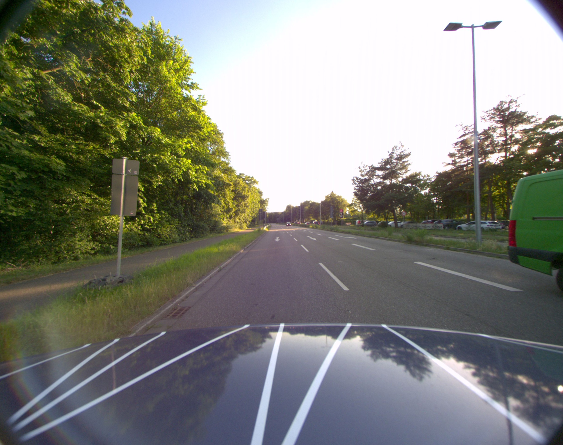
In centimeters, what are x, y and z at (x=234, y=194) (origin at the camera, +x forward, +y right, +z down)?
(3448, -836, -522)

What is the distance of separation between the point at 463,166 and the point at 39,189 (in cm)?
5369

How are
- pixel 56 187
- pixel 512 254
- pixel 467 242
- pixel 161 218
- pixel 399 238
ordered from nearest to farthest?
pixel 512 254
pixel 56 187
pixel 467 242
pixel 161 218
pixel 399 238

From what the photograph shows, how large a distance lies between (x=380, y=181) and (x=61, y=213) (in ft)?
128

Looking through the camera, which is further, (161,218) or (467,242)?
(161,218)

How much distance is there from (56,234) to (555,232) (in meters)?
13.5

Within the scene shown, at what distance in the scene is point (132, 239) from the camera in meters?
9.90

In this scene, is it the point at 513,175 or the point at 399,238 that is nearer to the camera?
the point at 399,238

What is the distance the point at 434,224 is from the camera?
3075 cm

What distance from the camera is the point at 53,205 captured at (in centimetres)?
786

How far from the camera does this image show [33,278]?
217 inches

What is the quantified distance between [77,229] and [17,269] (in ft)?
6.96

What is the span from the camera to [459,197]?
39.7m

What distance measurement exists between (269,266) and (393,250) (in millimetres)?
7016

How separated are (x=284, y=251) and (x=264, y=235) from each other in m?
14.9

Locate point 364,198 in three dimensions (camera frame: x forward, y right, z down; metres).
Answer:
(37.63, 15.53, -4.95)

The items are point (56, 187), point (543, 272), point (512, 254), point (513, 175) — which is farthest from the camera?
point (513, 175)

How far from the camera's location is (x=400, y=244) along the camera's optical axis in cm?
1294

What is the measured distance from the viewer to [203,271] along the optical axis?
6041 millimetres

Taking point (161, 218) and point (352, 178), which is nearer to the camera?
point (161, 218)

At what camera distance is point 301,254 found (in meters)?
10.0

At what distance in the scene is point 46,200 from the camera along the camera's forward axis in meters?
7.04

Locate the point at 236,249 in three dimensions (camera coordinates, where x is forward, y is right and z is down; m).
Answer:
(10.82, -2.53, 1.34)
